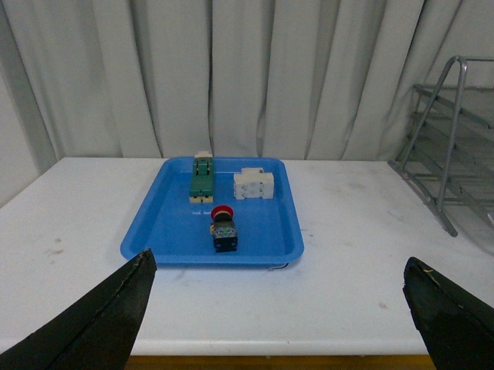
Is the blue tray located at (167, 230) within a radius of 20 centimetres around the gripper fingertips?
Nope.

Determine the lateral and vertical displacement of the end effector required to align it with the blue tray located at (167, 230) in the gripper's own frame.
Left by 14.2 centimetres / down by 24.9 centimetres.

